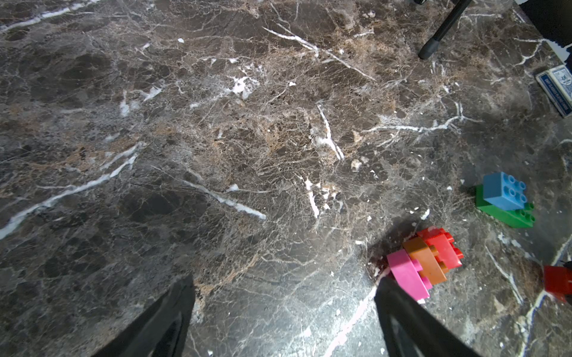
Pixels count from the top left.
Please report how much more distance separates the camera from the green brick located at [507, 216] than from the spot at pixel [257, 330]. 8.6 centimeters
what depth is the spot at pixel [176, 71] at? 22.0 centimeters
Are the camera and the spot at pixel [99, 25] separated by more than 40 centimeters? No
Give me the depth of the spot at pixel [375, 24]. 32.5 centimeters
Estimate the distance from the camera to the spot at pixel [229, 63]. 23.8 centimeters
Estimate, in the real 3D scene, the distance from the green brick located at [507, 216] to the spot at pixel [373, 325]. 22.7 centimeters
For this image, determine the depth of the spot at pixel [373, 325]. 19.4 centimeters
